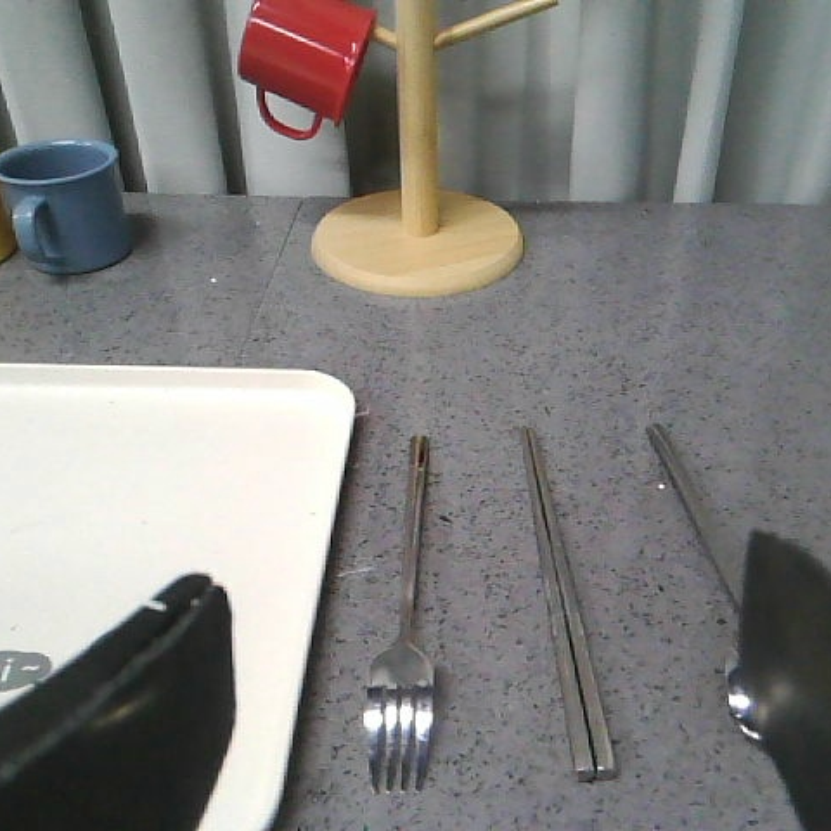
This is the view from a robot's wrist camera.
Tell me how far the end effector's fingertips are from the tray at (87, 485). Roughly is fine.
34cm
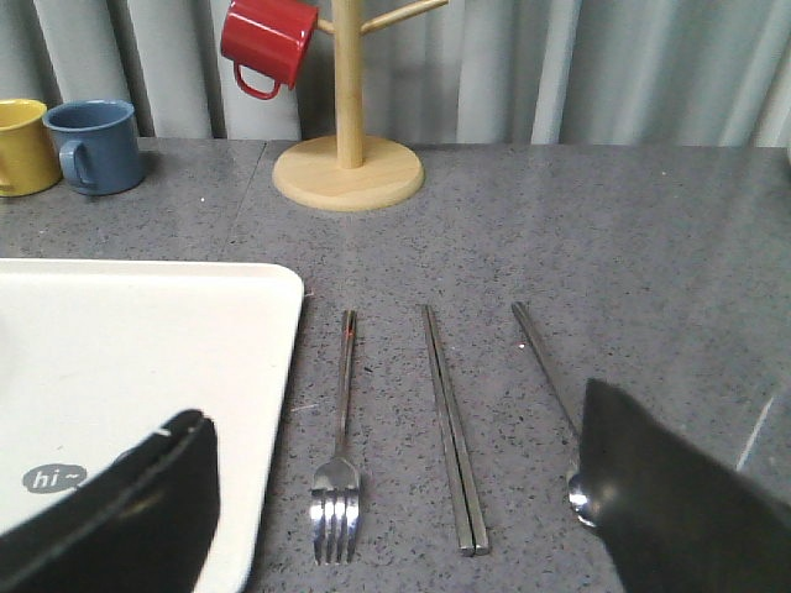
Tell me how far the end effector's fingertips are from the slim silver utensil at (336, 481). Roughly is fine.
21cm
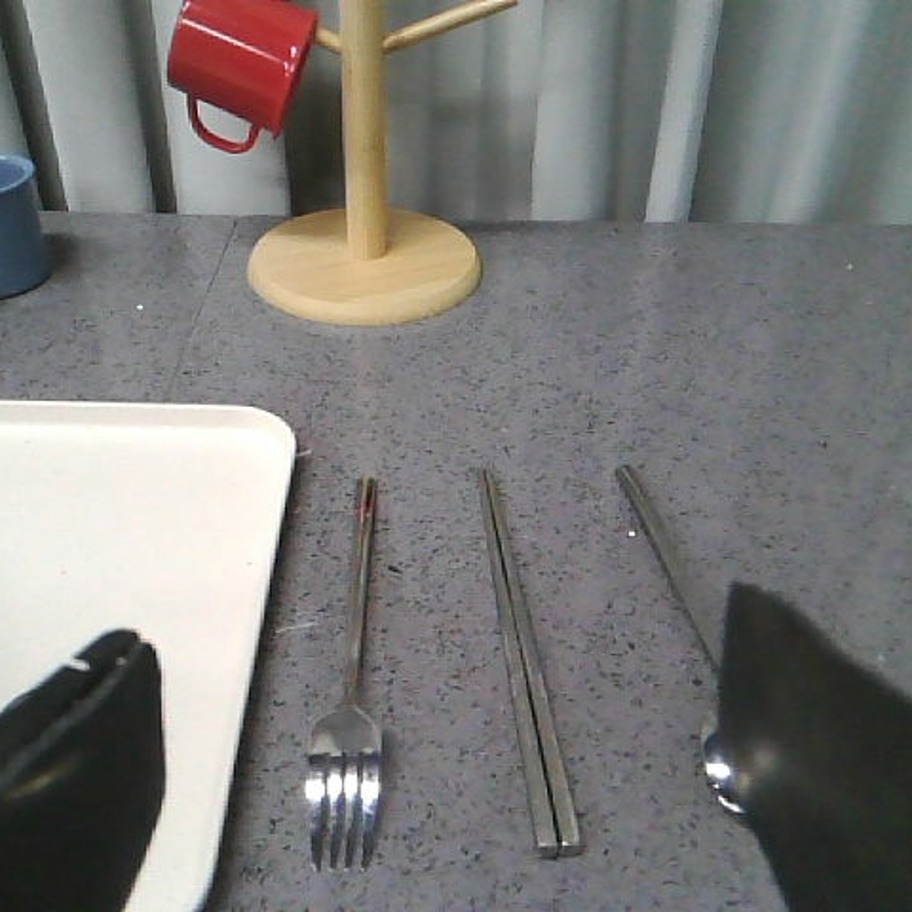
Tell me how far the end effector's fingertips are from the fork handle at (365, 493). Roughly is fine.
31cm
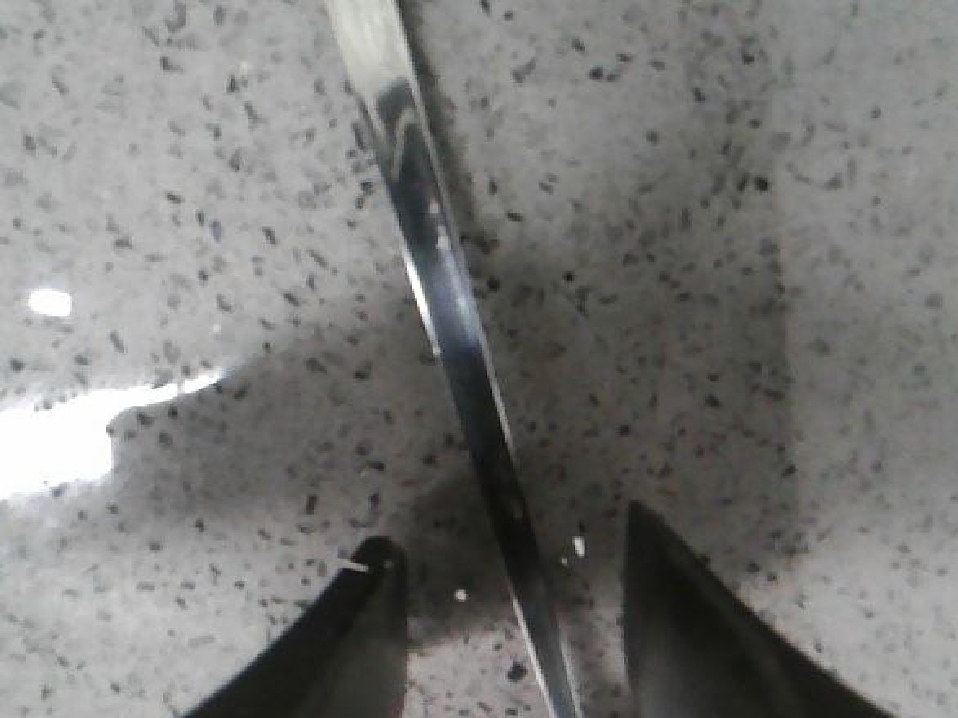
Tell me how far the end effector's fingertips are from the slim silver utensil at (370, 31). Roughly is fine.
8cm
